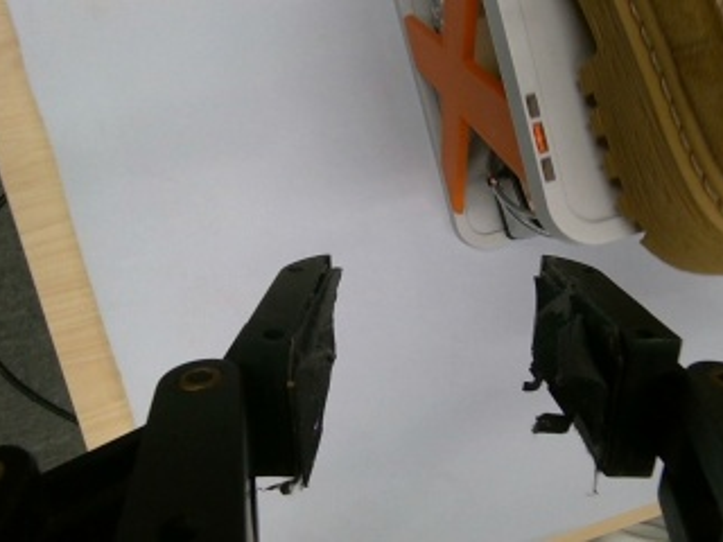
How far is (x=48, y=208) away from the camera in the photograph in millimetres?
374

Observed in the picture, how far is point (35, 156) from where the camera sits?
0.372m

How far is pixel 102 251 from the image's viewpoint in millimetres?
363

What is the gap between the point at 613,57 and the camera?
17.2cm

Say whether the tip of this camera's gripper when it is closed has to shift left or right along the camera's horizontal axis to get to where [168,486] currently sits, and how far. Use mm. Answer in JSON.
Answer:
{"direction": "left", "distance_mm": 38}

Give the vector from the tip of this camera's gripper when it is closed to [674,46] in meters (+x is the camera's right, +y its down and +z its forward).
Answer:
(0.088, -0.083, 0.045)

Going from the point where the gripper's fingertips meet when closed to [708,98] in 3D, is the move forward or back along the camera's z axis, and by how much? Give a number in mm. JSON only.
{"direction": "forward", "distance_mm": 42}

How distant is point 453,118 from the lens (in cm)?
29.7

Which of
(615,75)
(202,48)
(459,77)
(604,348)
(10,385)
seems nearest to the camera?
(604,348)

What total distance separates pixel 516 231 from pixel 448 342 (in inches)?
3.87

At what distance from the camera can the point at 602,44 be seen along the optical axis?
17.5cm

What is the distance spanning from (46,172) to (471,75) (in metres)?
0.313

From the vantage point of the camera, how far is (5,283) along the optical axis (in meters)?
1.041

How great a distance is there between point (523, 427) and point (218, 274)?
262 millimetres

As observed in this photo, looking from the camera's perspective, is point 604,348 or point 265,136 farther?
point 265,136

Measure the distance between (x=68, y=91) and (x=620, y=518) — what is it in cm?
53.3

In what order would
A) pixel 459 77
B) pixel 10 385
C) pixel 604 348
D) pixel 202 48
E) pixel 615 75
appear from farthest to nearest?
pixel 10 385 → pixel 202 48 → pixel 459 77 → pixel 615 75 → pixel 604 348

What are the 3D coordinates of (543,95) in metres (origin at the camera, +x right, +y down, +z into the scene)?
(0.074, -0.071, 0.193)

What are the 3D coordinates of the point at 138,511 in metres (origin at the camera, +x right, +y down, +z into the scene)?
(-0.022, 0.024, 0.051)

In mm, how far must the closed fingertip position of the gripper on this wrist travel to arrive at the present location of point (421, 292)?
260

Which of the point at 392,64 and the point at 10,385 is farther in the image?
the point at 10,385

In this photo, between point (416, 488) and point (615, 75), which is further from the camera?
point (416, 488)

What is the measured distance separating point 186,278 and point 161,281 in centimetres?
1.8

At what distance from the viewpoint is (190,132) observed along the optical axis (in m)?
0.362

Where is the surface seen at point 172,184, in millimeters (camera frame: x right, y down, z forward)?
(-135, -63, 362)

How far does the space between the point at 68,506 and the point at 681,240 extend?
0.195 metres

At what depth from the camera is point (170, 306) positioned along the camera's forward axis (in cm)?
36.5
